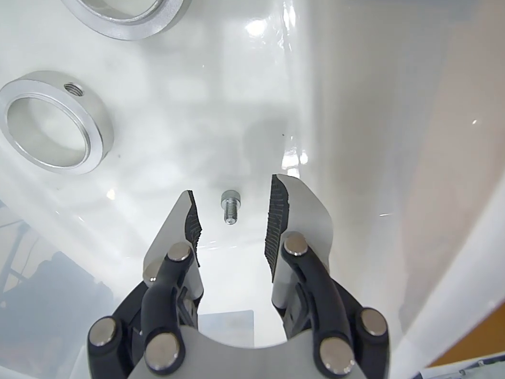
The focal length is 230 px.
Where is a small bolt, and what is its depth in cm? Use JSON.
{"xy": [230, 208], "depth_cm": 14.4}
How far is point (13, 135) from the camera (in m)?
0.109
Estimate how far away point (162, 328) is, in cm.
6.1
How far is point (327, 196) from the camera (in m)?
0.150
